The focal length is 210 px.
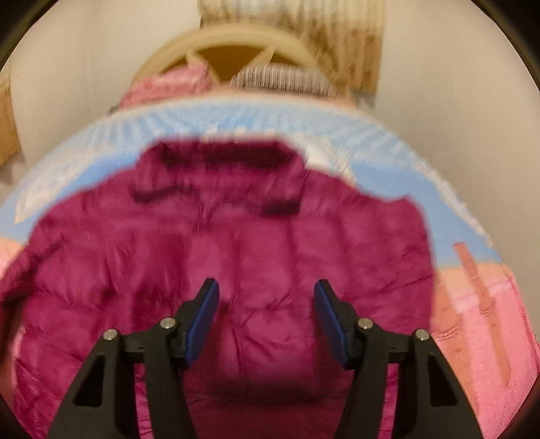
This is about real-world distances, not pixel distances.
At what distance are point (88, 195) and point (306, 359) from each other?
0.323m

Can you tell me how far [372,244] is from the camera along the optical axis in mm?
170

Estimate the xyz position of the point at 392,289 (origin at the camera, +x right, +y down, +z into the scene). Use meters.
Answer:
(0.105, 0.048, 0.140)

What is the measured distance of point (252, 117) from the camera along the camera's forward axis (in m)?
0.555

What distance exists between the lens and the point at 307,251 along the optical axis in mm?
166

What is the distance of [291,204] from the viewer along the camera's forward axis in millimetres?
216

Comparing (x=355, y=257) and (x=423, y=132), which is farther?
(x=423, y=132)

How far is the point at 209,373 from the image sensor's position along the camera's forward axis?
103mm

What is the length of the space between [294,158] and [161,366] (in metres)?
0.236

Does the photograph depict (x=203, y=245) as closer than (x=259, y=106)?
Yes

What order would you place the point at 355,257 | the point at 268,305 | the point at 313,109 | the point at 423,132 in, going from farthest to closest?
1. the point at 423,132
2. the point at 313,109
3. the point at 355,257
4. the point at 268,305

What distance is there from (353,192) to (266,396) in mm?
248

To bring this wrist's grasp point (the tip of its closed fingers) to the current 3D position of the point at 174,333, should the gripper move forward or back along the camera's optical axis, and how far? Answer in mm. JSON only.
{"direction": "back", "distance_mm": 65}

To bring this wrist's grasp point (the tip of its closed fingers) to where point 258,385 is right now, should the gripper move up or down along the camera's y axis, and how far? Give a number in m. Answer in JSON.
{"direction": "down", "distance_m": 0.058}

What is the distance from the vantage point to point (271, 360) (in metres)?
0.112

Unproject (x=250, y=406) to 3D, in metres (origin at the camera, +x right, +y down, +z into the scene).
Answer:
(-0.008, 0.108, 0.093)

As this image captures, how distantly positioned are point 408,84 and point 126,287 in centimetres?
199.7

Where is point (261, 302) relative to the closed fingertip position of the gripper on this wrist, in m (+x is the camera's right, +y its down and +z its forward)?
(-0.003, 0.013, 0.009)

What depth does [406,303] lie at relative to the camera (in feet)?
0.430

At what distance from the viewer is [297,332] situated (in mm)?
125

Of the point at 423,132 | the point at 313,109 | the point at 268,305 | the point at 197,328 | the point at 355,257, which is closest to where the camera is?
the point at 197,328

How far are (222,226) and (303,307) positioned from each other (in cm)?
10.9

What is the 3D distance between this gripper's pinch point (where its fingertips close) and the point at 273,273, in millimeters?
26

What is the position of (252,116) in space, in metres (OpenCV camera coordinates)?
(-0.034, -0.350, 0.567)

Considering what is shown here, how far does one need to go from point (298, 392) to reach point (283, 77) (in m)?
1.324

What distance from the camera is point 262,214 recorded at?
216mm
